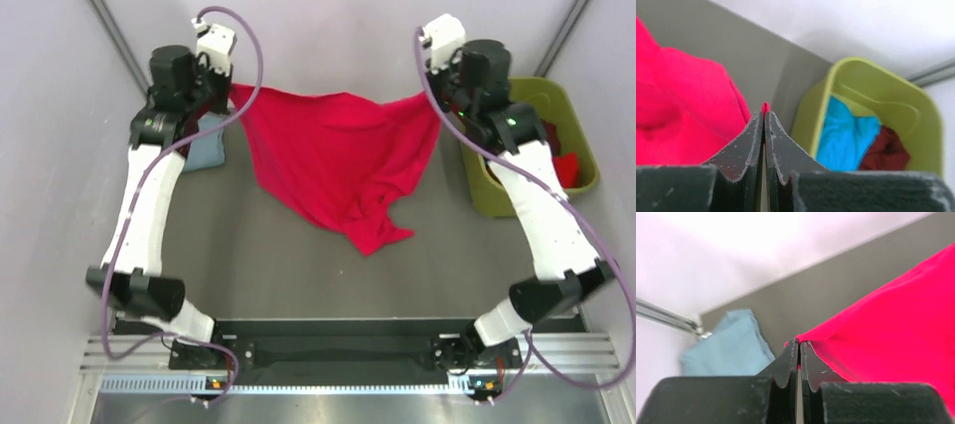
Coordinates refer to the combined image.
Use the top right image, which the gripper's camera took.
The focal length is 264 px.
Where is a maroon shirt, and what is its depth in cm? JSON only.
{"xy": [884, 149], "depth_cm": 57.7}
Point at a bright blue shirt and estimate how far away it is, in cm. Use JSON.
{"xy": [844, 135], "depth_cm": 53.9}
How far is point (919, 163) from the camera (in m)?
0.539
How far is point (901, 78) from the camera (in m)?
0.535
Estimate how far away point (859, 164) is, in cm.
55.0
